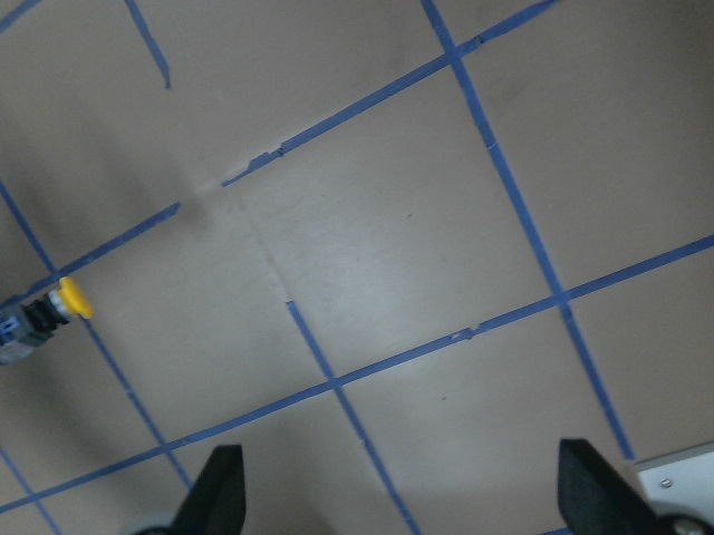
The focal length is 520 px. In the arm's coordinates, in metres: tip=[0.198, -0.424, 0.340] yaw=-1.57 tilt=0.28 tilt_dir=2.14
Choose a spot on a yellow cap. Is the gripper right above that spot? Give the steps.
Yellow cap: pixel (73, 298)
Where the gripper would land: (458, 243)
Error right in the picture ~ -0.297 m
Error up in the picture ~ -0.026 m
Picture right, in the arm's axes = (cos(yaw), sin(yaw)) = (cos(-1.57), sin(-1.57)) = (0.001, -1.000)
Picture up, in the arm's axes = (-sin(yaw), cos(yaw)) = (1.000, 0.001)
Move = error right * picture right + error up * picture up = -0.297 * (0.001, -1.000) + (-0.026) * (1.000, 0.001) = (-0.026, 0.297) m
Goal = tip + move = (0.198, -0.424) + (-0.026, 0.297) = (0.172, -0.127) m
Length of the move = sqrt((-0.026)**2 + 0.297**2) = 0.298 m
Lined up (within 0.02 m)? 0.298 >= 0.02, so no
